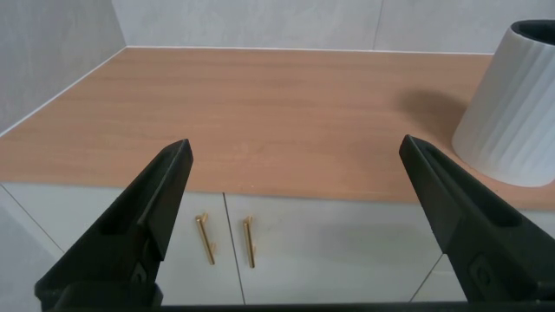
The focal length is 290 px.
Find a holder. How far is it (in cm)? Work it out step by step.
Pixel: (512, 113)
Opposite edges: (503, 36), (503, 181)
Size in pixels = 181 - 36 = 145 px
True size: about 21.1 cm
Depth = focal length * true size / size in pixels = 290 * 21.1 / 145 = 42.2 cm
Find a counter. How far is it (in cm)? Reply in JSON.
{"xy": [286, 113], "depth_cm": 58.5}
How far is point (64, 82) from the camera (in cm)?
67.6
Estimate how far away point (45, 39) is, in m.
0.621
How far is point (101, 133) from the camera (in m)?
0.533
